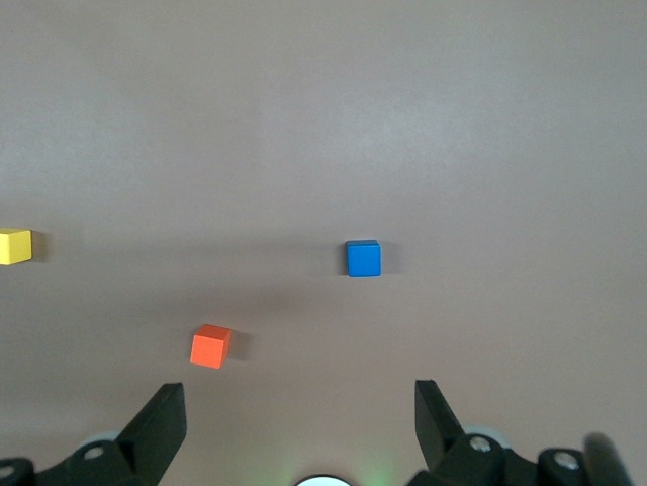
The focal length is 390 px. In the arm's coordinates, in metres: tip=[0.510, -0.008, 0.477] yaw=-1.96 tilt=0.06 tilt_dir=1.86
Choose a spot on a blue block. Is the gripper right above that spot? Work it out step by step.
Blue block: pixel (363, 258)
Spot straight below the gripper: (330, 235)
Gap right in the image: about 0.051 m
Gap up in the image: about -0.029 m
Image right, in the arm's axes = (cos(yaw), sin(yaw)) = (cos(-1.96), sin(-1.96)) = (-0.379, -0.925)
Image up, in the arm's axes = (-sin(yaw), cos(yaw)) = (0.925, -0.379)
Move = gap right * image right + gap up * image up = 0.051 * (-0.379, -0.925) + (-0.029) * (0.925, -0.379) = (-0.046, -0.036) m
Goal = tip + move = (0.510, -0.008) + (-0.046, -0.036) = (0.464, -0.044) m
Distance to move = sqrt((-0.046)^2 + (-0.036)^2) = 0.058 m
Lined up (within 0.02 m)? 0.058 >= 0.02, so no
